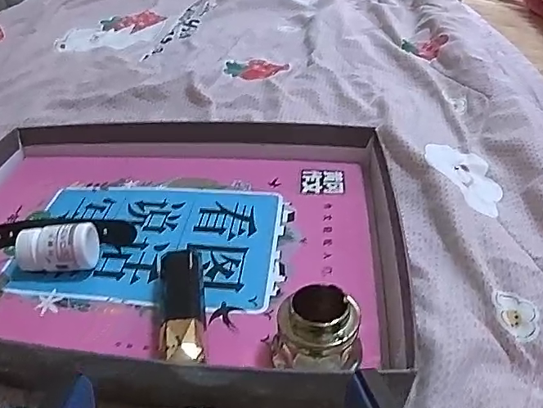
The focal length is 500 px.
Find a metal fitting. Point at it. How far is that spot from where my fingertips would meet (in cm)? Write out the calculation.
Where the fingertips would meet: pixel (226, 388), depth ≈ 12.9 cm
Metal fitting: pixel (316, 326), depth ≈ 20.5 cm
Forward = object depth − fingertip depth = 20.5 − 12.9 = 7.6 cm
Right of the fingertips ≈ 3.8 cm
Down from the fingertips ≈ -0.5 cm
Distance = √(forward² + right² + down²) = √(7.6² + 3.8² + (-0.5)²) = 8.5 cm
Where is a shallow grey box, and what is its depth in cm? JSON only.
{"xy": [251, 388], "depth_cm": 20.2}
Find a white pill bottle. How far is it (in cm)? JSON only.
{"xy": [56, 247], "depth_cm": 27.8}
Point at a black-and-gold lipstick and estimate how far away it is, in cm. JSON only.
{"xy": [181, 302], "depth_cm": 23.8}
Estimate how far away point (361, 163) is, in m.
0.368
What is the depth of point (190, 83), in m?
0.503
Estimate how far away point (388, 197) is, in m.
0.295
